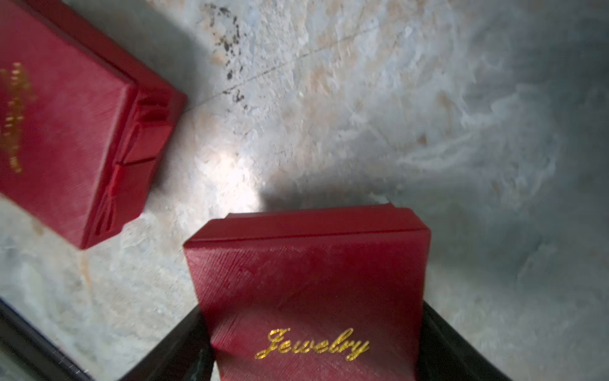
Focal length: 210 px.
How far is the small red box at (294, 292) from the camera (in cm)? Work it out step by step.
Physical span ≈ 8.0 cm
Opposite edges: (196, 292), (422, 292)
Span in the image = 422 - 196 = 226 px
Depth = focal length · physical span / span in the image = 210 · 8.0 / 226 = 7.4 cm
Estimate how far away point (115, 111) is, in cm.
8.1
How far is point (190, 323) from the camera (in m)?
0.07
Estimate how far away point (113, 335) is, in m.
0.17
